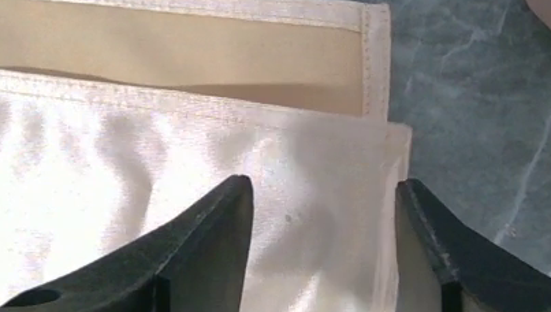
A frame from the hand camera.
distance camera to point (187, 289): 102 mm
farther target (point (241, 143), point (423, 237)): point (241, 143)
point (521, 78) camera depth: 191 mm
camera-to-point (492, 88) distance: 191 mm
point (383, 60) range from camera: 190 mm
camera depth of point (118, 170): 193 mm
